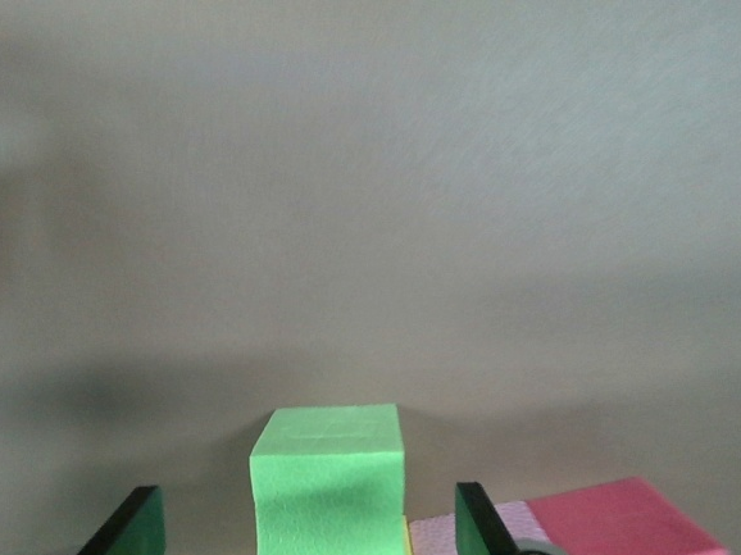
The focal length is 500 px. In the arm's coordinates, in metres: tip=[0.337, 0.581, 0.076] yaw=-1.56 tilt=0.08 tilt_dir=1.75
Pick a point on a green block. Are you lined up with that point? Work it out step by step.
Green block: pixel (324, 464)
Where the gripper would land: (320, 458)
Gap right in the image ≈ 0.002 m
Gap up in the image ≈ -0.002 m
Image right, in the arm's axes = (cos(yaw), sin(yaw)) = (cos(-1.56), sin(-1.56)) = (0.011, -1.000)
Image up, in the arm's axes = (-sin(yaw), cos(yaw)) = (1.000, 0.011)
Move = gap right * image right + gap up * image up = 0.002 * (0.011, -1.000) + (-0.002) * (1.000, 0.011) = (-0.002, -0.002) m
New position = tip + move = (0.337, 0.581) + (-0.002, -0.002) = (0.335, 0.579) m
Length of the move = sqrt((-0.002)^2 + (-0.002)^2) = 0.003 m
Lined up (within 0.02 m)? 0.003 < 0.02, so yes
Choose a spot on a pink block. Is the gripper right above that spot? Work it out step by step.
Pink block: pixel (613, 526)
Where the gripper would land: (320, 458)
Gap right in the image ≈ 0.129 m
Gap up in the image ≈ -0.048 m
Image right, in the arm's axes = (cos(yaw), sin(yaw)) = (cos(-1.56), sin(-1.56)) = (0.011, -1.000)
Image up, in the arm's axes = (-sin(yaw), cos(yaw)) = (1.000, 0.011)
Move = gap right * image right + gap up * image up = 0.129 * (0.011, -1.000) + (-0.048) * (1.000, 0.011) = (-0.047, -0.130) m
New position = tip + move = (0.337, 0.581) + (-0.047, -0.130) = (0.290, 0.451) m
Length of the move = sqrt((-0.047)^2 + (-0.130)^2) = 0.138 m
Lined up (within 0.02 m)? 0.138 >= 0.02, so no
